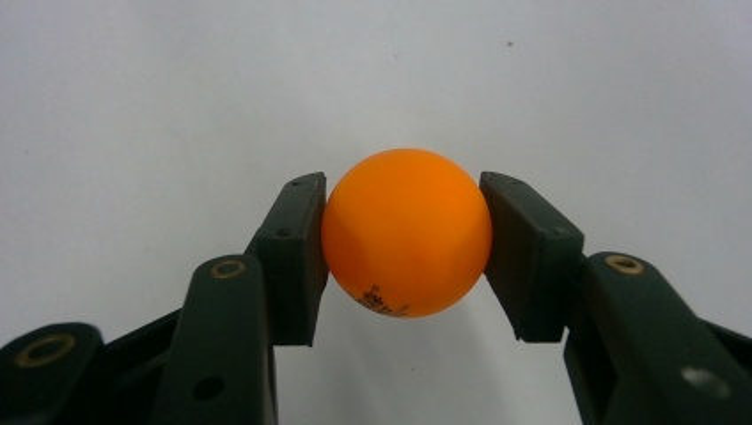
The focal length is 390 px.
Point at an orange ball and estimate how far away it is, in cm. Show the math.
Position in the image: (405, 224)
Endpoints: (323, 232), (490, 232)
Size in pixels = 490 - 323 = 167 px
Physical size ~ 4.0 cm
Depth = focal length * physical size / size in pixels = 390 * 4.0 / 167 = 9.3 cm
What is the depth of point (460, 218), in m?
0.088
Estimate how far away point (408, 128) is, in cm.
17.1
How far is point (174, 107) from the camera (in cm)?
18.1
